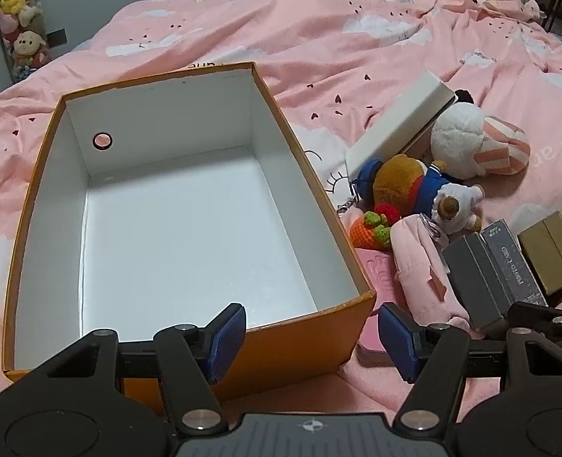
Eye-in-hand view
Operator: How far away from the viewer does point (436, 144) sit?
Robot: Depth: 34.4 cm.
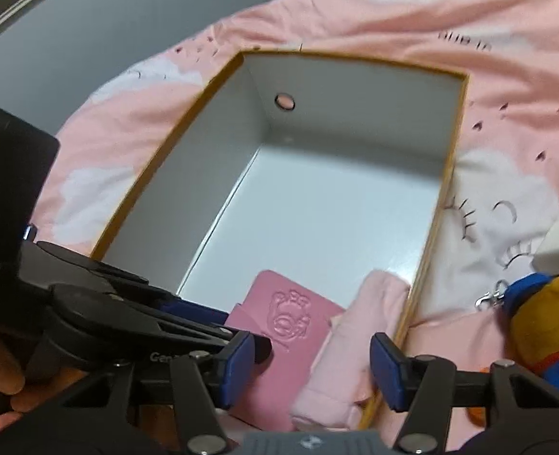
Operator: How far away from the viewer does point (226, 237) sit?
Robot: Depth: 36.7 cm.
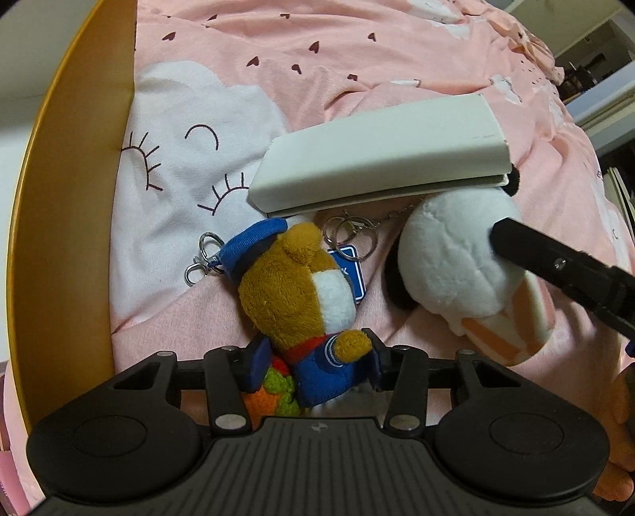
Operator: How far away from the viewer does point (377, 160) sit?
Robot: Depth: 15.4 cm.
